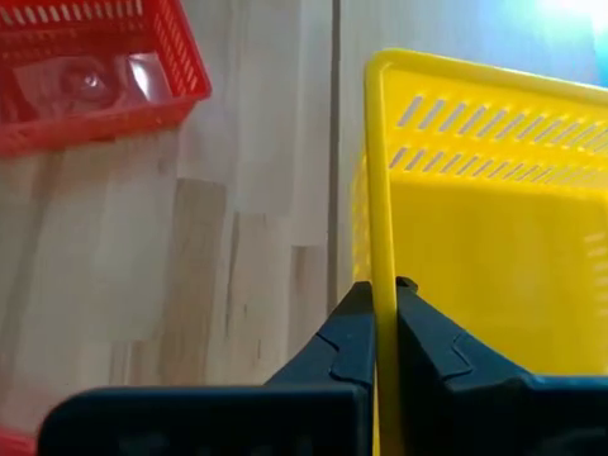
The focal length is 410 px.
Given the surface at 27,151 and the surface at 504,265, the farther one from the lens is the surface at 27,151.
Given the surface at 518,176 and the surface at 180,228, the farther one from the lens is the surface at 180,228.
Given the surface at 354,69 and the surface at 137,240, the farther one from the lens is the surface at 354,69.
The distance between the lens and the surface at 176,297 is 30.3 cm.
